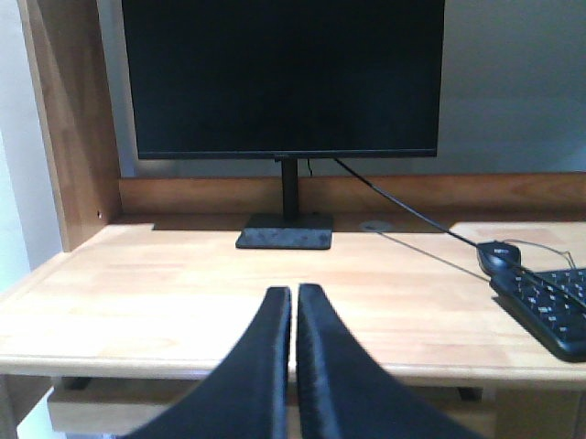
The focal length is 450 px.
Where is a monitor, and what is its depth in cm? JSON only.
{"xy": [285, 77], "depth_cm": 78.8}
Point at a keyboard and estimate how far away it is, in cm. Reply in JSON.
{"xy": [549, 306], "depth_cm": 54.5}
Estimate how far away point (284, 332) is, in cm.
9.1
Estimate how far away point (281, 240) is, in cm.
83.0
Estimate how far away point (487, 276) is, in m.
0.693
